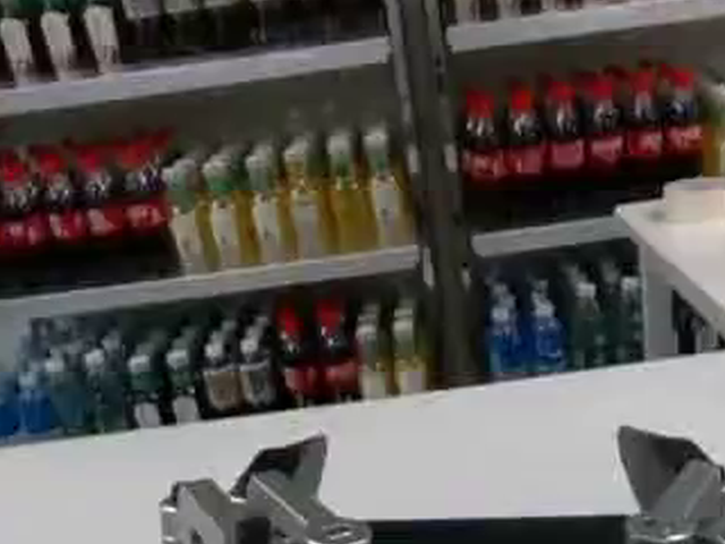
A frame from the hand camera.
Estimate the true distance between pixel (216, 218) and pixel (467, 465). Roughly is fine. approx. 3ft
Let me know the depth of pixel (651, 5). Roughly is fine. approx. 4ft
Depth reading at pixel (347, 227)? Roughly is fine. approx. 5ft
